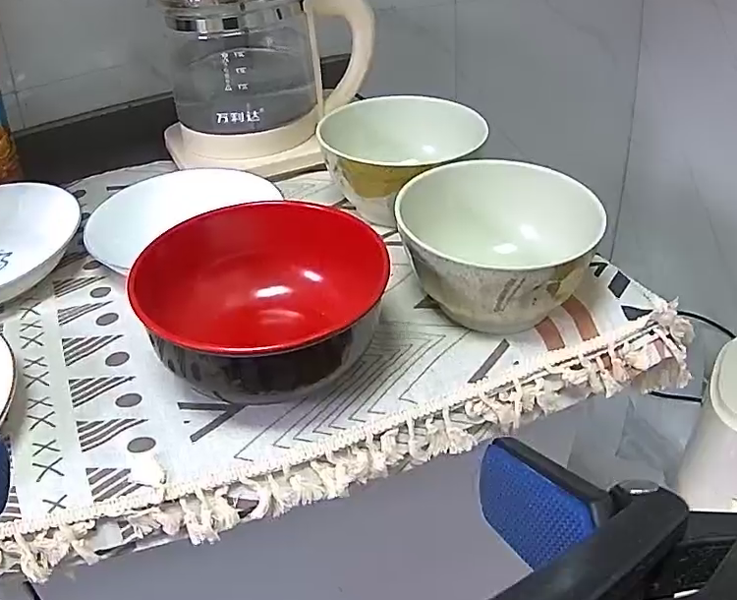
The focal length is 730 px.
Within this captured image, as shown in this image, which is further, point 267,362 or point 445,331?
point 445,331

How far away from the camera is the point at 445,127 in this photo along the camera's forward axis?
665mm

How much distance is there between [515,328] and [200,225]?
0.754 ft

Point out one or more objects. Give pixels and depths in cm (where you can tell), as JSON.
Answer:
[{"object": "glass kettle", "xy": [252, 76]}, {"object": "small white dish", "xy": [168, 213]}, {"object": "patterned cloth", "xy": [124, 402], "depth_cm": 46.1}, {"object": "red-and-black bowl", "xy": [258, 292], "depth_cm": 51.4}]

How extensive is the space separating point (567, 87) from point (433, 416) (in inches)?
31.25

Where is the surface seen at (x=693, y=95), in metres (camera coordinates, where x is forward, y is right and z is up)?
(1.059, 0.529, 0.311)

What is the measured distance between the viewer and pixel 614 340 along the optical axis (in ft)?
1.710

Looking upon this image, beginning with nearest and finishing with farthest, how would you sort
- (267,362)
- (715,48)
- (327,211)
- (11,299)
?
(267,362) < (327,211) < (11,299) < (715,48)

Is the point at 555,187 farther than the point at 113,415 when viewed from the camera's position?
Yes

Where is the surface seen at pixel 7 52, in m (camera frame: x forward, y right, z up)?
(0.691, -0.384, 0.269)

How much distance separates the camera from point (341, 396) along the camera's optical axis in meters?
0.468

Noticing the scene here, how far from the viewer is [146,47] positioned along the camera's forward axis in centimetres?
76.6

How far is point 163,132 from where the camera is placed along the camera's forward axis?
2.586 feet

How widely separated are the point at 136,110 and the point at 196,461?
50.0 cm

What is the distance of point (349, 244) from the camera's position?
49.1 cm

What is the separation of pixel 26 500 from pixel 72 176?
0.432 meters

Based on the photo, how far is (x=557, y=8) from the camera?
1.010 meters

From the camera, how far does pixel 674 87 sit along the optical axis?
3.575 feet
